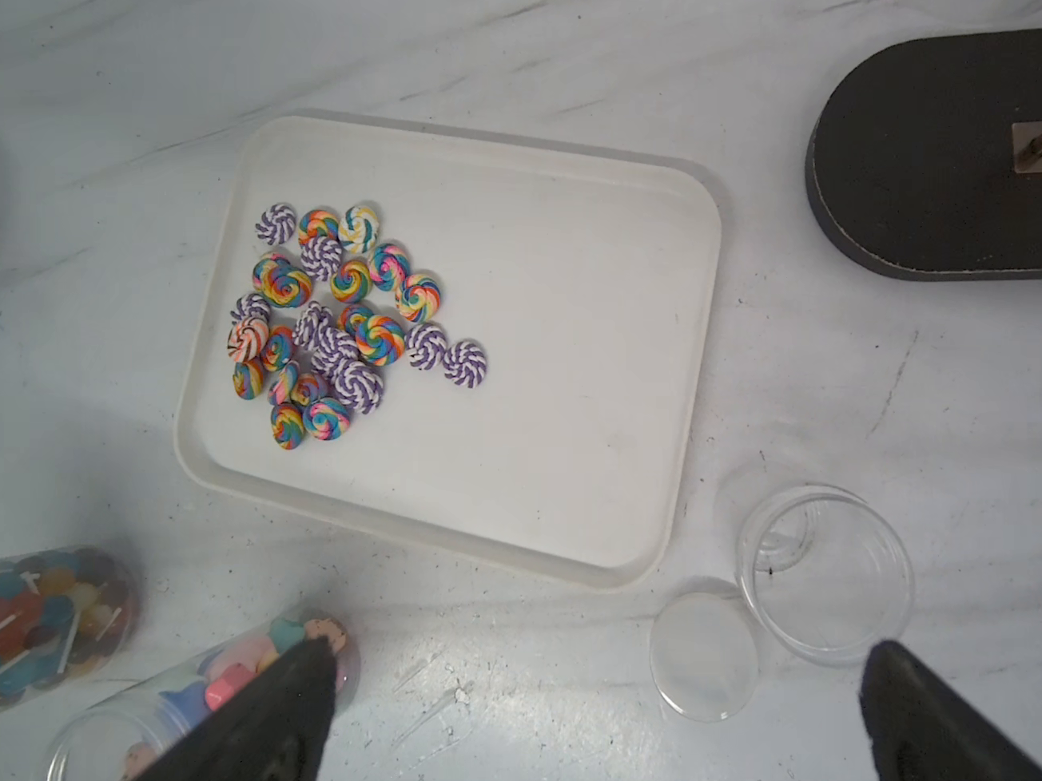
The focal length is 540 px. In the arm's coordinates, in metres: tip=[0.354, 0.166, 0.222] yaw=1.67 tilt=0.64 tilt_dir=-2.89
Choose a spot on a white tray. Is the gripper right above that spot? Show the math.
White tray: pixel (556, 349)
Spot straight below the gripper: (640, 529)
Gap right in the picture ≈ -0.048 m
Gap up in the picture ≈ 0.093 m
Picture right, in the arm's axes = (cos(yaw), sin(yaw)) = (cos(1.67), sin(1.67)) = (-0.099, 0.995)
Picture up, in the arm's axes = (-sin(yaw), cos(yaw)) = (-0.995, -0.099)
Move = gap right · picture right + gap up · picture up = -0.048 · (-0.099, 0.995) + 0.093 · (-0.995, -0.099) = (-0.088, -0.057) m
Target = tip + move = (0.354, 0.166) + (-0.088, -0.057) = (0.266, 0.109) m
Distance to move = √((-0.088)² + (-0.057)²) = 0.105 m
Lined up (within 0.02 m)? 0.105 ≥ 0.02, so no
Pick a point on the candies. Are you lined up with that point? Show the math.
Candies: pixel (340, 317)
Spot straight below the gripper: (640, 529)
Gap right in the picture ≈ -0.181 m
Gap up in the picture ≈ 0.112 m
Picture right, in the arm's axes = (cos(yaw), sin(yaw)) = (cos(1.67), sin(1.67)) = (-0.099, 0.995)
Picture up, in the arm's axes = (-sin(yaw), cos(yaw)) = (-0.995, -0.099)
Move = gap right · picture right + gap up · picture up = -0.181 · (-0.099, 0.995) + 0.112 · (-0.995, -0.099) = (-0.094, -0.191) m
Target = tip + move = (0.354, 0.166) + (-0.094, -0.191) = (0.260, -0.025) m
Distance to move = √((-0.094)² + (-0.191)²) = 0.213 m
Lined up (within 0.02 m)? 0.213 ≥ 0.02, so no
